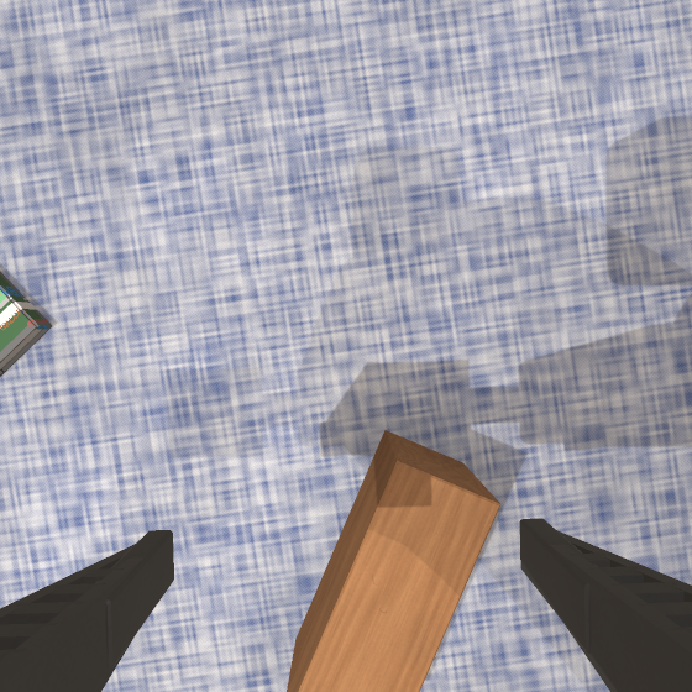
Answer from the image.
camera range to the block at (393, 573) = 16.0 cm
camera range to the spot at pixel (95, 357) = 21.2 cm
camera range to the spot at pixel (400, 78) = 20.9 cm
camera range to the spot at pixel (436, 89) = 20.9 cm
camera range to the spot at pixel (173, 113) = 21.0 cm
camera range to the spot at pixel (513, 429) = 21.2 cm
